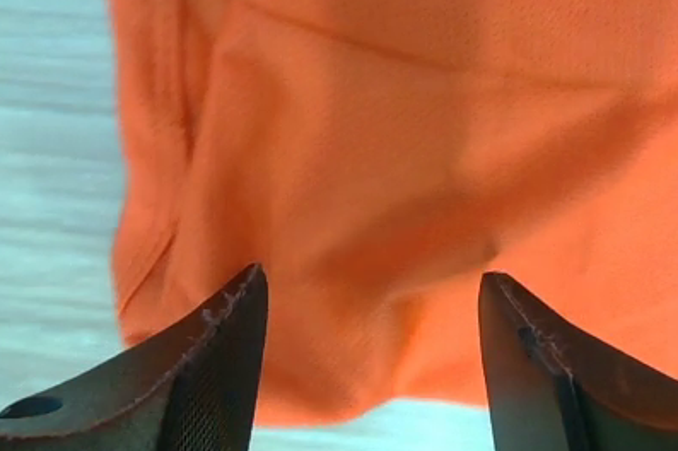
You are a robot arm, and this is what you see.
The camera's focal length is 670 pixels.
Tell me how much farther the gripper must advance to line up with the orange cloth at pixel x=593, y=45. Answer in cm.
3 centimeters ahead.

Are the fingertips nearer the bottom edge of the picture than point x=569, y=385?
No.

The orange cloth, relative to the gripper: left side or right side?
That's right.

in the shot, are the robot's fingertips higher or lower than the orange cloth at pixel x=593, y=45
The robot's fingertips are lower in the shot.

